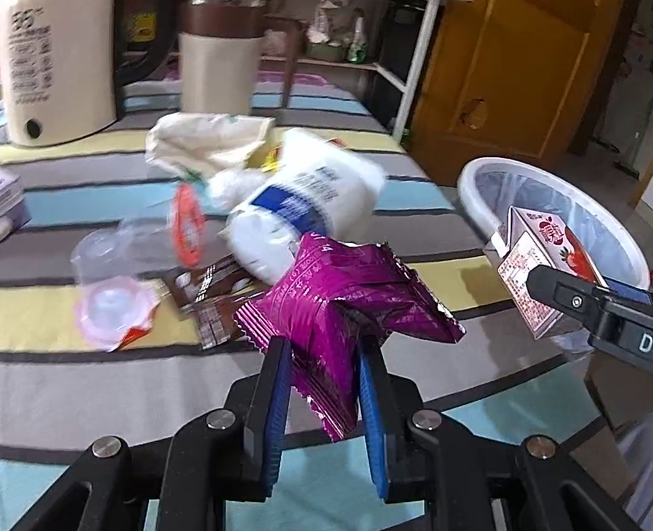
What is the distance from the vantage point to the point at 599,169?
2.373 m

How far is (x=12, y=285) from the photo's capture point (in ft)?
0.544

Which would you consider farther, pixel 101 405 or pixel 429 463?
pixel 101 405

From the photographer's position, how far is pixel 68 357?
0.148 meters

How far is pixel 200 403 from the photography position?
0.151 m

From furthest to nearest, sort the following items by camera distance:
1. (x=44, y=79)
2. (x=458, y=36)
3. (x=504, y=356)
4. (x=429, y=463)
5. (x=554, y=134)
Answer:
1. (x=554, y=134)
2. (x=458, y=36)
3. (x=44, y=79)
4. (x=504, y=356)
5. (x=429, y=463)

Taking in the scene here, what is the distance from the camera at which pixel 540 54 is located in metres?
1.088

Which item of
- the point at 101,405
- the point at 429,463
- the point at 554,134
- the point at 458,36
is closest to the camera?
the point at 429,463

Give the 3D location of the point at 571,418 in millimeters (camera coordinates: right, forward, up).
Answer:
(142, 174, -91)

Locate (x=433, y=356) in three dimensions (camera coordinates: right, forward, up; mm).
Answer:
(58, 194, -49)

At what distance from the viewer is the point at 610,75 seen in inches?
80.68

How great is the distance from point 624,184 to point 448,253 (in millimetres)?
3209

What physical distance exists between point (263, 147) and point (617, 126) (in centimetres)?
356.6

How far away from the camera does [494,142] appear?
4.388 feet

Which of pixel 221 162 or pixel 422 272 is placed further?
pixel 221 162

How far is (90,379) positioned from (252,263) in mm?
100

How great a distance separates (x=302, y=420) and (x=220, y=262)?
93mm

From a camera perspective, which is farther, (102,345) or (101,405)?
(102,345)

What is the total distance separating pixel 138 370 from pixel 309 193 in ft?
0.379

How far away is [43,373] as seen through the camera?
138 millimetres

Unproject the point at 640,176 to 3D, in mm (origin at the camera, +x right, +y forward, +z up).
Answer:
(2968, 2586, 792)

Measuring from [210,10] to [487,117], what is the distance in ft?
4.163

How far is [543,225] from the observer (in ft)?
0.638
